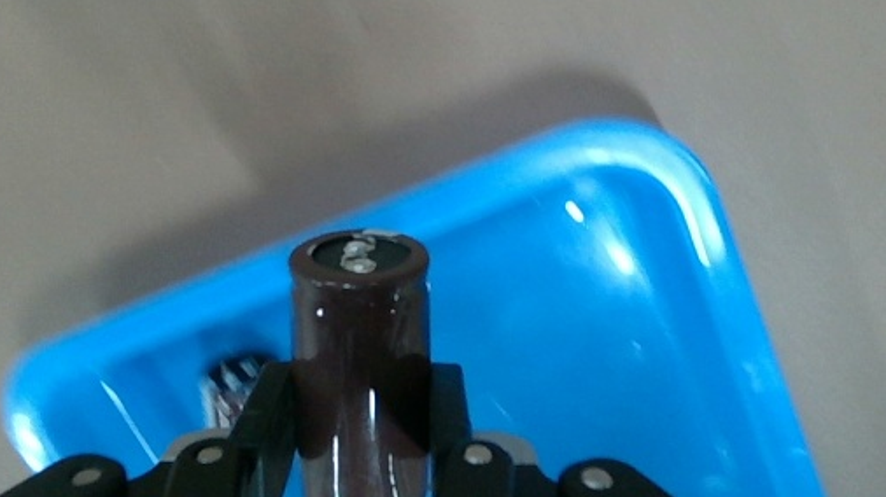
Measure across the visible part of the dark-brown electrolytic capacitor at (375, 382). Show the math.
Real size ≈ 2.9 cm
Endpoints: (297, 384), (430, 382)
Size in the image = sqrt((430 - 297)^2 + (384 - 382)^2) = 133 px
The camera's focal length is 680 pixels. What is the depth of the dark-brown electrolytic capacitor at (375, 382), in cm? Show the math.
Distance = focal length * real size / size in the image = 680 * 2.9 / 133 = 14.8 cm
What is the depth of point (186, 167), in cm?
24.6
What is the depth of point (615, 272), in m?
0.241
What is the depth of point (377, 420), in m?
0.142
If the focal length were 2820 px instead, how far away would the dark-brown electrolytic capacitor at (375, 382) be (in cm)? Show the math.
Distance = focal length * real size / size in the image = 2820 * 2.9 / 133 = 61.5 cm
